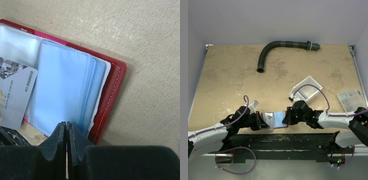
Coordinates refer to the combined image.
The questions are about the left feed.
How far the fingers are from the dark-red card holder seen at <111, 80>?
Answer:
0.054 m
